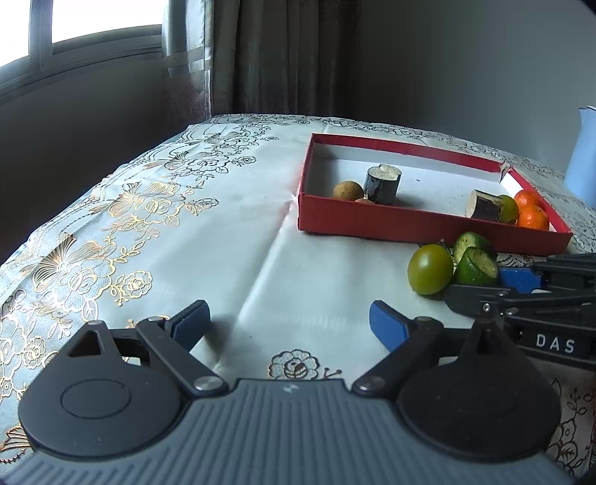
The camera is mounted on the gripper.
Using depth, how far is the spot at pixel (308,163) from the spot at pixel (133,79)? 65 centimeters.
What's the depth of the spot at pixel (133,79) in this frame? 59 centimeters.
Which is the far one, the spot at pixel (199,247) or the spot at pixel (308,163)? The spot at pixel (308,163).
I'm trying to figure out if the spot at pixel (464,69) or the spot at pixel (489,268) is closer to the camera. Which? The spot at pixel (489,268).
